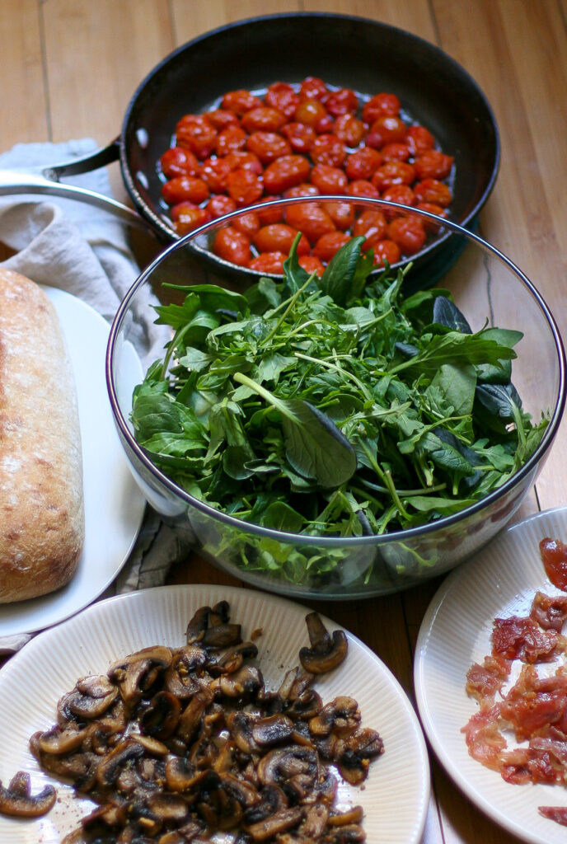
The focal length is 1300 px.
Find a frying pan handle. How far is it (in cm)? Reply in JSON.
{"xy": [82, 163], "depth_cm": 86.3}
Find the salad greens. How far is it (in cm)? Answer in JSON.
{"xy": [334, 402], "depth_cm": 67.1}
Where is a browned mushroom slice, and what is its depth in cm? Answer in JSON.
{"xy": [322, 647], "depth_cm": 68.8}
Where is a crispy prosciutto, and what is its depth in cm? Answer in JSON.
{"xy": [523, 640], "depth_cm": 70.1}
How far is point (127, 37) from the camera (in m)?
0.97
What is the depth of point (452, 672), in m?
0.69
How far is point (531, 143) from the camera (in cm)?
92.0
